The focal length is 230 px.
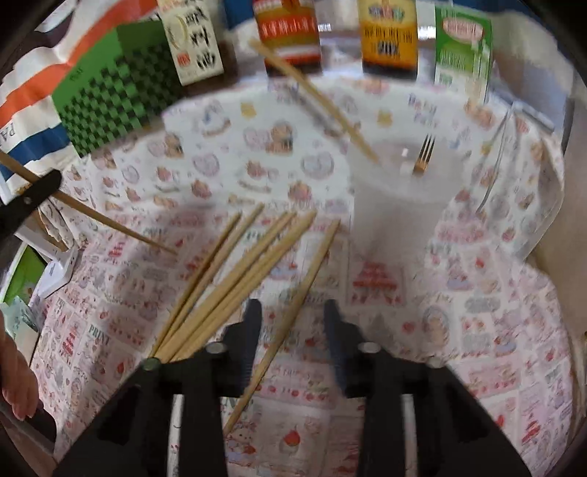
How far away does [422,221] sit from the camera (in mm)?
145

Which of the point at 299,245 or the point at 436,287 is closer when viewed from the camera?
the point at 436,287

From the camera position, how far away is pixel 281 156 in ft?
0.741

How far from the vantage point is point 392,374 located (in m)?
0.062

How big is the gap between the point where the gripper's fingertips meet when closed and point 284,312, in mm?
55

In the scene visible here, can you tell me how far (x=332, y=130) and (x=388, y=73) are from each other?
0.279 ft

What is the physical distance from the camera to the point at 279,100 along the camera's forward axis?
0.176 m

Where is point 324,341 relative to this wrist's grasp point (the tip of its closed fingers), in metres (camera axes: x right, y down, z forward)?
(0.024, 0.035, 0.031)

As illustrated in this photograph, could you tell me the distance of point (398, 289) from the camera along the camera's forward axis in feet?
0.590

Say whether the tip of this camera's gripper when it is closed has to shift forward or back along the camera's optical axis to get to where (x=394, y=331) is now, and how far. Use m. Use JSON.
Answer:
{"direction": "forward", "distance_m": 0.027}

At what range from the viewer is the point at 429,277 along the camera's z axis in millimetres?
181

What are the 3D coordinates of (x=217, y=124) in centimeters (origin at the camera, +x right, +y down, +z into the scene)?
(-7.7, -12.8, 20.0)

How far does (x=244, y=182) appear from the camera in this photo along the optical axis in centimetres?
26.0

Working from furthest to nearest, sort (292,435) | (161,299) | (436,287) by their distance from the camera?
(161,299) → (436,287) → (292,435)

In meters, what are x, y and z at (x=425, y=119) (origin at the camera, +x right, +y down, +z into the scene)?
(0.126, -0.122, 0.160)

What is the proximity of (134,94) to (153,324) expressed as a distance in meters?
0.236

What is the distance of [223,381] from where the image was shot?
0.067 meters

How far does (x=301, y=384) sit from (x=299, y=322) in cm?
5.1

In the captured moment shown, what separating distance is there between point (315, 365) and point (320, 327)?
32mm

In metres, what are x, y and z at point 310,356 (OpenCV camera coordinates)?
(0.014, 0.081, 0.154)

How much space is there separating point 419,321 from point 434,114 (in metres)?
0.189

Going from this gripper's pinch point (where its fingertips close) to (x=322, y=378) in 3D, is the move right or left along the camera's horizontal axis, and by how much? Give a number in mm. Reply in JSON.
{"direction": "right", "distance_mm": 21}

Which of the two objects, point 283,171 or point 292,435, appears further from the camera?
point 283,171

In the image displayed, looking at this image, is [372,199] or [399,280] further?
[399,280]

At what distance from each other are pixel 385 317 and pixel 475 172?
0.665 feet

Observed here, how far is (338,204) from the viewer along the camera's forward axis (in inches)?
10.20

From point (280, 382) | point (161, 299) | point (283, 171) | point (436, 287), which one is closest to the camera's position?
point (280, 382)
